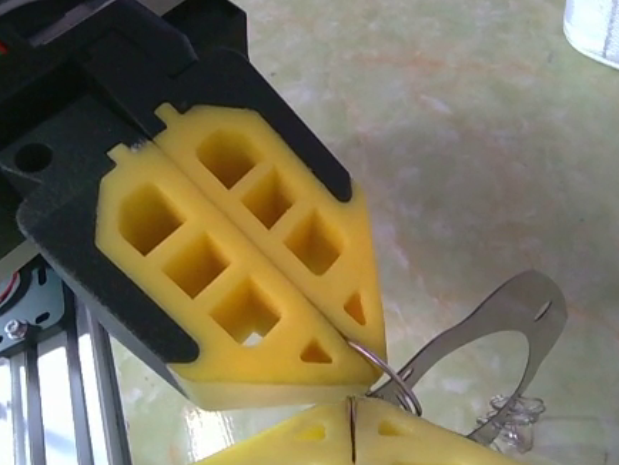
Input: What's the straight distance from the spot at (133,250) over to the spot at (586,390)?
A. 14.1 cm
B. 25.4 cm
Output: B
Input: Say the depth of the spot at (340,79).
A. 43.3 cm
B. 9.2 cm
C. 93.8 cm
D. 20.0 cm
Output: A
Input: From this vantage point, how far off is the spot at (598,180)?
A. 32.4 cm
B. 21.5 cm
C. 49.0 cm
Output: A
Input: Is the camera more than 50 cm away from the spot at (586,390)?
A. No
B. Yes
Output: A
